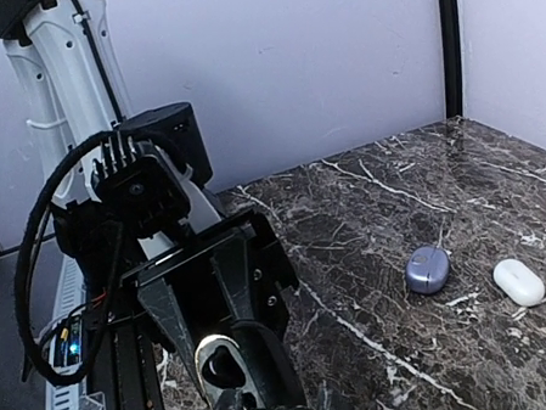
Check: the surface at (460, 95) nearer than 200 centimeters to camera?
yes
Is the surface at (103, 168) nearer than 29 centimeters to the camera or not?
yes
How much distance separates the camera from the surface at (472, 125), in centimetres?
The camera depth at the surface at (472, 125) is 78.0 centimeters.
The surface at (518, 260) is how far from the camera, in centimetres?
The camera depth at the surface at (518, 260) is 42.7 centimeters.
From where this photo was taken, how far away is the surface at (322, 353), in centimetres?
From where the picture was taken, the surface at (322, 353) is about 38.1 centimeters away.
